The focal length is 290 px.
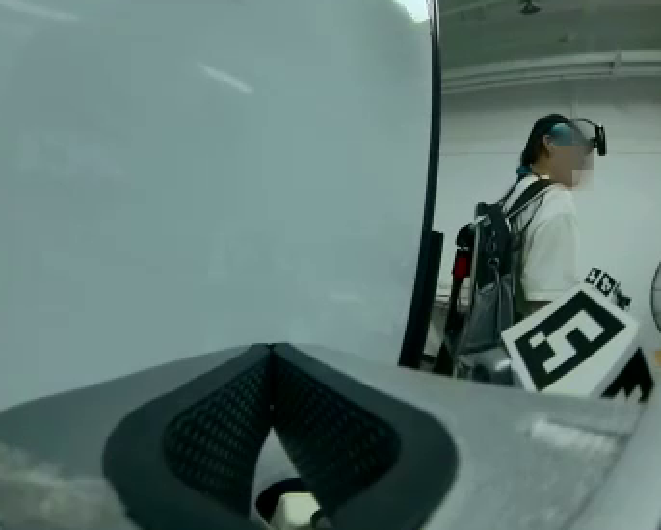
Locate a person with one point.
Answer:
(544, 226)

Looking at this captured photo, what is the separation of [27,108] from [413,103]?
0.949 ft

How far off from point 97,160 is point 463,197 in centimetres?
255.6

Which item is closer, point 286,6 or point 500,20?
point 286,6

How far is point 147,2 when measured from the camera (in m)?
0.070

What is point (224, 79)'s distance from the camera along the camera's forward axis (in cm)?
10.8

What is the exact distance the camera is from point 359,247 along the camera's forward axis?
221mm

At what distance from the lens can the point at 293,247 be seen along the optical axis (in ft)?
0.554

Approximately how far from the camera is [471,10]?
1.797m

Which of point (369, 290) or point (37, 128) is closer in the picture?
point (37, 128)

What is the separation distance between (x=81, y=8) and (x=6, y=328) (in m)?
0.126

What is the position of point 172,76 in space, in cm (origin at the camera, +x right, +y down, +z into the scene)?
(-6.3, -7.6, 9.0)

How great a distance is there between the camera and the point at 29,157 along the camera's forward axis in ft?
0.195

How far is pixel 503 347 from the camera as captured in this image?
0.183 m

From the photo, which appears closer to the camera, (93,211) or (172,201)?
(93,211)

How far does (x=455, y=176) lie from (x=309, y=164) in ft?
8.151

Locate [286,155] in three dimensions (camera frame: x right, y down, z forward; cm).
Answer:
(-2.3, -5.9, 14.8)

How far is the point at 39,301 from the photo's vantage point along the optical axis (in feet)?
0.246
